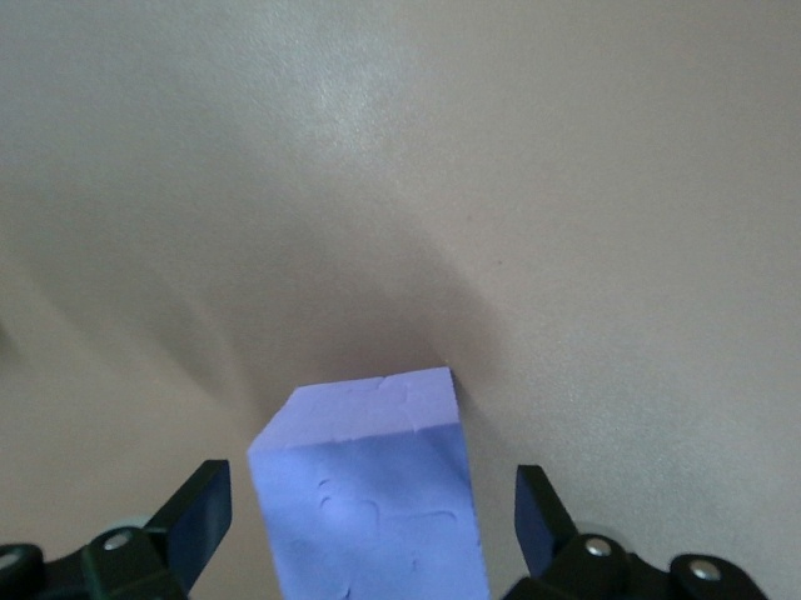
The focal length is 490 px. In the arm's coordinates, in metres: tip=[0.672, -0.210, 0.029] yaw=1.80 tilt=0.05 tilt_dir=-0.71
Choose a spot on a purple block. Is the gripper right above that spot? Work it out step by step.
Purple block: at (359, 471)
Spot straight below the gripper: (373, 488)
Error right in the picture ≈ 0.000 m
Error up in the picture ≈ 0.024 m
Picture right, in the arm's axes = (cos(yaw), sin(yaw)) = (cos(1.80), sin(1.80)) = (-0.227, 0.974)
Picture up, in the arm's axes = (-sin(yaw), cos(yaw)) = (-0.974, -0.227)
Move = error right × picture right + error up × picture up = 0.000 × (-0.227, 0.974) + 0.024 × (-0.974, -0.227) = (-0.023, -0.005) m
New position = tip + move = (0.672, -0.210) + (-0.023, -0.005) = (0.649, -0.215) m
Distance to move = √((-0.023)² + (-0.005)²) = 0.024 m
Lined up (within 0.02 m)? 0.024 ≥ 0.02, so no
